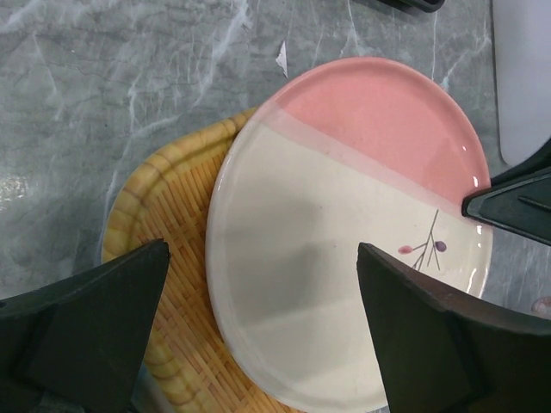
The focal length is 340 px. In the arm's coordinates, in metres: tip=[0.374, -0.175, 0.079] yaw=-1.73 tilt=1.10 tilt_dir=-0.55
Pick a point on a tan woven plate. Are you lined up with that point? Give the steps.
Tan woven plate: at (164, 200)
Spot straight below the gripper: (239, 247)
Error right in the image ≈ -0.036 m
Error up in the image ≈ 0.021 m
Image right, in the arm's axes = (cos(yaw), sin(yaw)) = (cos(-1.73), sin(-1.73)) = (-0.159, -0.987)
Image up, in the arm's axes = (-sin(yaw), cos(yaw)) = (0.987, -0.159)
Move = error right × image right + error up × image up = -0.036 × (-0.159, -0.987) + 0.021 × (0.987, -0.159) = (0.026, 0.032) m
New position = tip + move = (0.374, -0.175) + (0.026, 0.032) = (0.400, -0.143) m
Distance to move = √(0.026² + 0.032²) = 0.041 m
Lined up (within 0.02 m)? 0.041 ≥ 0.02, so no
